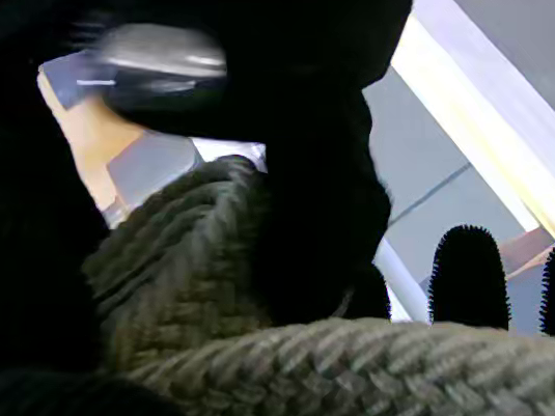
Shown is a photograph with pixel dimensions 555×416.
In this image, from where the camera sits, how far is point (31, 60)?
11.7cm

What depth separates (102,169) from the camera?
55.5cm

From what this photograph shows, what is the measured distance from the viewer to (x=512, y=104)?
1.322 ft

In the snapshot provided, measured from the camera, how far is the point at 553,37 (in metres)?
0.397

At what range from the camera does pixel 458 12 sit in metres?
0.428

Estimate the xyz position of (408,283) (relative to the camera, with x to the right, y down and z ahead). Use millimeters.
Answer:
(99, 56, 421)

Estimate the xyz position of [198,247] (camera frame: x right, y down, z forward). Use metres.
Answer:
(-0.012, 0.006, 0.089)

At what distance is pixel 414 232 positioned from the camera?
1.390 ft

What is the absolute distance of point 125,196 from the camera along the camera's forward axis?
1.770 ft

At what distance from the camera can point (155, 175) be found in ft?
1.730

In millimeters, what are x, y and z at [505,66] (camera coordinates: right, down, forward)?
(173, -107, 408)

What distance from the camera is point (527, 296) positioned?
383 millimetres

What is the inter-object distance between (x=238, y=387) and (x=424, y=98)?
400 mm
